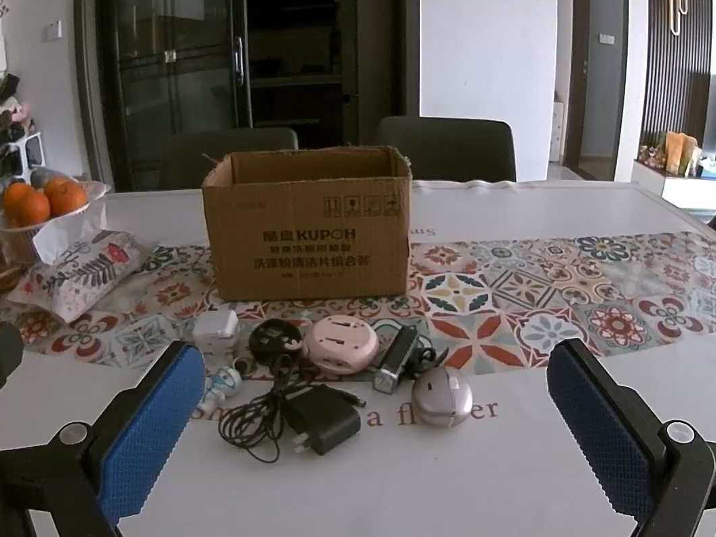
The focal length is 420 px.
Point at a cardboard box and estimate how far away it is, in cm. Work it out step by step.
Location: (317, 223)
Opposite edges: (207, 227), (408, 220)
Apparent size = sqrt((408 - 207)^2 + (227 - 220)^2) = 201 px
Actual size ≈ 22.6 cm
Distance = focal length * actual size / apparent size = 420 * 22.6 / 201 = 47.2 cm
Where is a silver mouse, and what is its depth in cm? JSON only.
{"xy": [441, 392], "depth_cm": 32.3}
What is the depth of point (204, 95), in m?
1.713
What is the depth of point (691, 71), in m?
2.251
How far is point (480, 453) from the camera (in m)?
0.292
